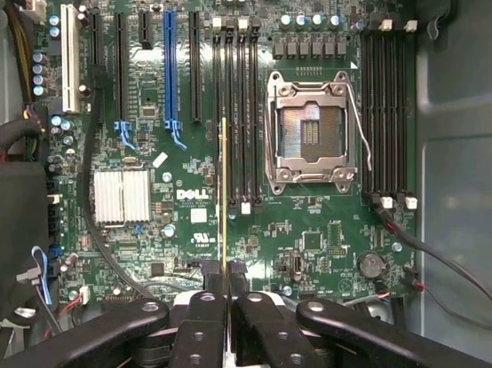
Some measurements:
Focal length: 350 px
required jaw opening for the heatsink at column 122, row 191: 1.8 inches
the heatsink at column 122, row 191 distance from viewpoint: 11.4 inches
the shared motherboard at column 256, row 127 observed depth: 11.6 inches
